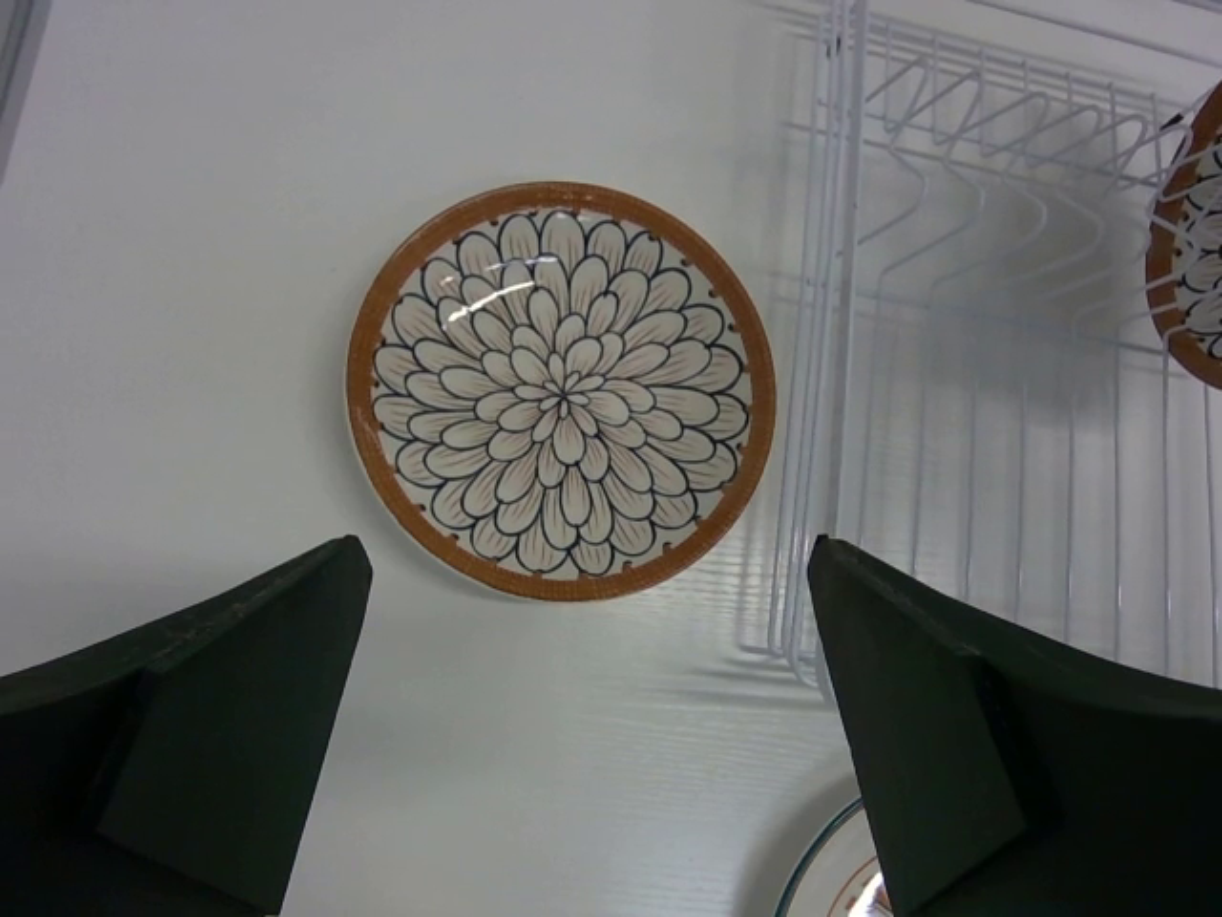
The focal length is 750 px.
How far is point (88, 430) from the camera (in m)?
0.346
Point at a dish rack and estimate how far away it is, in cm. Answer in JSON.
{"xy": [995, 425], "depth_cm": 43.0}
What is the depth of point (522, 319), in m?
0.382
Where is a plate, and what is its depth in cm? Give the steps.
Pixel: (562, 386)
Edge pixels: (348, 390), (774, 390)
Span in pixels = 774 - 348 = 426 px
Real span ≈ 20.5 cm
Depth = focal length * real span / span in pixels = 750 * 20.5 / 426 = 36.1 cm
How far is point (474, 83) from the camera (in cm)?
40.9
